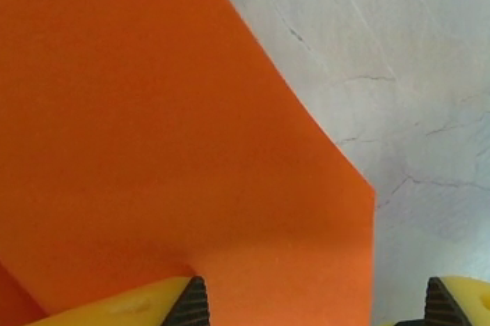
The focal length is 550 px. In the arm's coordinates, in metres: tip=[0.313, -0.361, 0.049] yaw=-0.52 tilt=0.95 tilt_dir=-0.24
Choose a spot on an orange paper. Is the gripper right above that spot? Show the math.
Orange paper: pixel (82, 82)
Spot straight below the gripper: (257, 280)
Offset right in the picture ≈ -0.024 m
Offset up in the picture ≈ 0.040 m
Picture right, in the arm's axes = (cos(yaw), sin(yaw)) = (cos(-0.52), sin(-0.52)) = (0.868, -0.497)
Picture up, in the arm's axes = (-sin(yaw), cos(yaw)) = (0.497, 0.868)
Move = offset right * picture right + offset up * picture up = -0.024 * (0.868, -0.497) + 0.040 * (0.497, 0.868) = (-0.001, 0.047) m
New position = tip + move = (0.313, -0.361) + (-0.001, 0.047) = (0.312, -0.314) m
Length of the move = sqrt((-0.001)^2 + 0.047^2) = 0.047 m
Lined up (within 0.02 m)? 0.047 >= 0.02, so no
